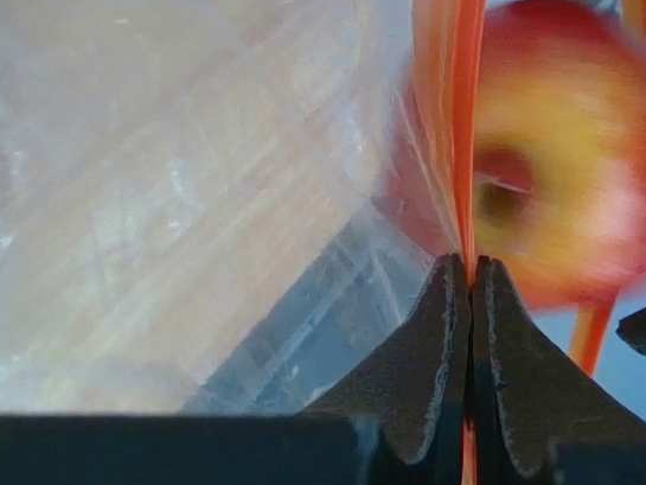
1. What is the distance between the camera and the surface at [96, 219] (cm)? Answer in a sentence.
In this image, the depth of the surface at [96, 219] is roughly 36.1 cm.
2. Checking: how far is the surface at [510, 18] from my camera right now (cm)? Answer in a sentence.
The camera is separated from the surface at [510, 18] by 15.0 cm.
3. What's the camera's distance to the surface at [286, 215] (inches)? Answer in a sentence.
The camera sees the surface at [286, 215] at a depth of 16.9 in.
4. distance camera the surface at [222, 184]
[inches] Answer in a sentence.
The surface at [222, 184] lies at roughly 15.7 in from the camera.
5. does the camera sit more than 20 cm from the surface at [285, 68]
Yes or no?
yes
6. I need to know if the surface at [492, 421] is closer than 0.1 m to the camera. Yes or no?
yes
